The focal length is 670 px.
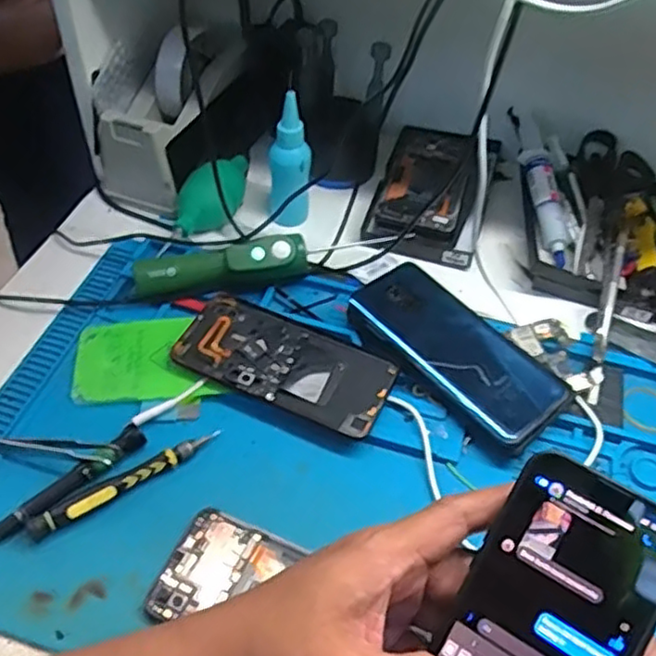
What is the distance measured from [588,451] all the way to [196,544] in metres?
0.270

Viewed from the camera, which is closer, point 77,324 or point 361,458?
point 361,458

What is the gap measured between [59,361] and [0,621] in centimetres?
18.3

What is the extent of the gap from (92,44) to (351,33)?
10.29 inches

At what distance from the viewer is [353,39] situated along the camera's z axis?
26.92 inches

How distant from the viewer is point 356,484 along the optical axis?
447 millimetres

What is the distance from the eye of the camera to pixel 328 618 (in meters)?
0.275

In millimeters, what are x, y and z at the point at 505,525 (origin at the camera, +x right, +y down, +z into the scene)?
(80, 90, 305)

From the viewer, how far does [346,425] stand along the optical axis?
466 mm

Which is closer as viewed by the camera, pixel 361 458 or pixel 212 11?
pixel 361 458

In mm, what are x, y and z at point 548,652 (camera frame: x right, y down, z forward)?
(95, 140, 290)

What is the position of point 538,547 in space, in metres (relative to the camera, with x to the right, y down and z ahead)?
(0.094, 0.097, 0.299)

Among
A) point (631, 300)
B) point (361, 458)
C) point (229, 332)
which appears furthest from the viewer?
point (631, 300)

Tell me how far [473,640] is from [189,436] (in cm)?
24.2

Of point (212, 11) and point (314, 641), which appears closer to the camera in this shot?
point (314, 641)

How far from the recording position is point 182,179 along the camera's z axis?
0.595 m

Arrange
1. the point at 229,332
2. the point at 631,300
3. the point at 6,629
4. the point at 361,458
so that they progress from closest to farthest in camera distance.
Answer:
1. the point at 6,629
2. the point at 361,458
3. the point at 229,332
4. the point at 631,300

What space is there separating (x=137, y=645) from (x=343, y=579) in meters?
0.101

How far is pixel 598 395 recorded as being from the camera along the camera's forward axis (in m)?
0.499

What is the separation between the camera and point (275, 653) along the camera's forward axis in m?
0.269

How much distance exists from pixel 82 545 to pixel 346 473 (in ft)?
0.562

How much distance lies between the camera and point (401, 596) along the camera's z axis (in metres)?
0.302

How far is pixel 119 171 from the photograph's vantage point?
1.991ft
